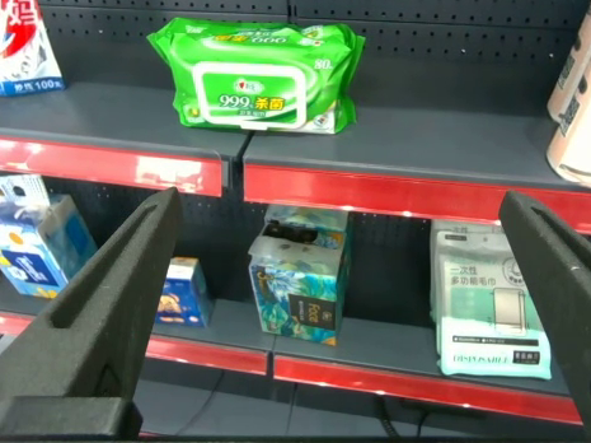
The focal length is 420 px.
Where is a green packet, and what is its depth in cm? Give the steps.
Location: (263, 74)
Edge pixels: (172, 72), (351, 79)
Size in pixels = √((351 - 172)² + (79 - 72)²) = 179 px
Actual size ≈ 18.5 cm
Depth = focal length × actual size / size in pixels = 420 × 18.5 / 179 = 43.4 cm
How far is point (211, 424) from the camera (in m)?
0.922
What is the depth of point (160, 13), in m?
0.631
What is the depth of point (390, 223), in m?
0.797
